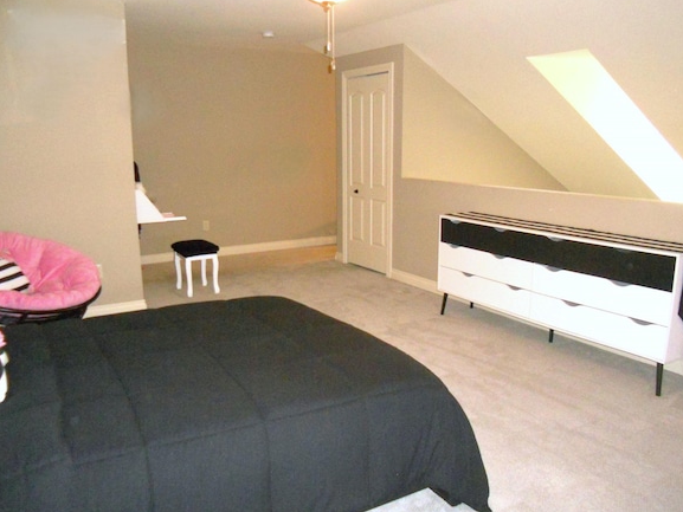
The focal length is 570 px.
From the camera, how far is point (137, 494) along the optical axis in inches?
60.6

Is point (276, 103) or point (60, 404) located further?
point (276, 103)

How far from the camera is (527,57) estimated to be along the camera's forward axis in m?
4.31

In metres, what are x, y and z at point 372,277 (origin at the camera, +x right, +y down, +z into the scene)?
(0.32, 0.22, 5.83)

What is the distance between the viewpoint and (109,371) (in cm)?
203

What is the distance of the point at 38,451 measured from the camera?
1.53m

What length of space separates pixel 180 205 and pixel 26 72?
108 inches

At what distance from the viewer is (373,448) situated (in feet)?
6.26

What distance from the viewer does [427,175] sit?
567 centimetres

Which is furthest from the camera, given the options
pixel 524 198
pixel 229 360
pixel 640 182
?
pixel 640 182

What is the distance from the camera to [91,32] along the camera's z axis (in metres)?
4.15

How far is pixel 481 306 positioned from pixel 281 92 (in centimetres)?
385

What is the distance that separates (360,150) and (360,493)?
454cm

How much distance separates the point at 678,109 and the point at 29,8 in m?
4.49

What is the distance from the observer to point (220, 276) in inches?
232

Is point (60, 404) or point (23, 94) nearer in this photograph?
point (60, 404)

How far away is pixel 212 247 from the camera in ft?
16.9

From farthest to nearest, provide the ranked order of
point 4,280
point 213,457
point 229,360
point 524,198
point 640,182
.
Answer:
1. point 640,182
2. point 524,198
3. point 4,280
4. point 229,360
5. point 213,457

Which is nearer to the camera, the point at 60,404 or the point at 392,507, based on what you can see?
the point at 60,404

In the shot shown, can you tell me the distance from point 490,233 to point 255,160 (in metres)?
3.77

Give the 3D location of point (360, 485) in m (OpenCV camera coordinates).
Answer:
(0.06, 0.77, 1.90)

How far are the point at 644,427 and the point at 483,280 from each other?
5.31ft

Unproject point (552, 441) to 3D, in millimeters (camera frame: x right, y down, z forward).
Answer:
(983, 867, 2639)
